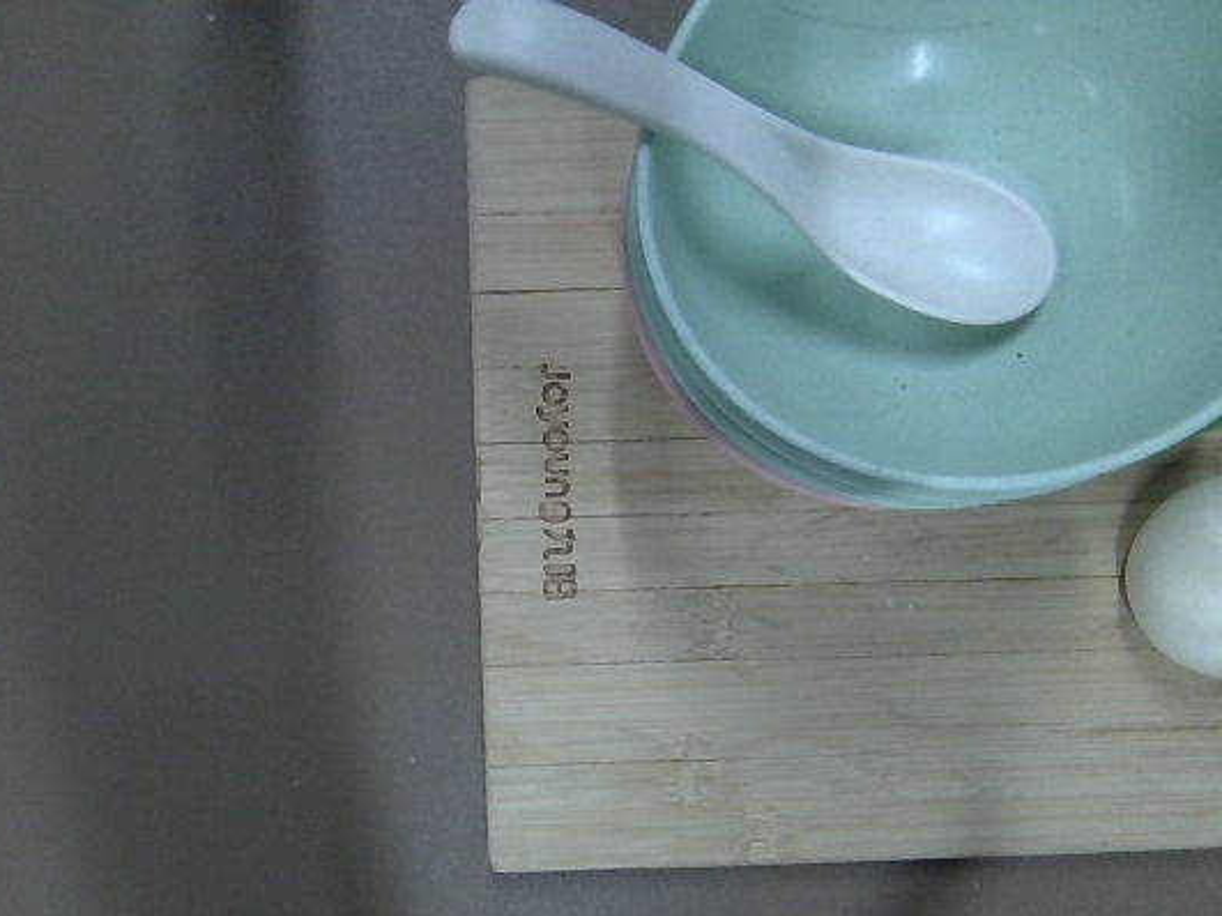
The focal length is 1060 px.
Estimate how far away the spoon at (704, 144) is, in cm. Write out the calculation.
Real size: about 15.3 cm
Endpoints: (452, 42), (1051, 285)
Apparent size = sqrt((1051 - 452)^2 + (285 - 42)^2) = 646 px
Distance from the camera = focal length * real size / apparent size = 1060 * 15.3 / 646 = 25.1 cm
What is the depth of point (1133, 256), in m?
0.246
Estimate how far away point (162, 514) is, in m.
0.334
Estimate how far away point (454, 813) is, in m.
0.339
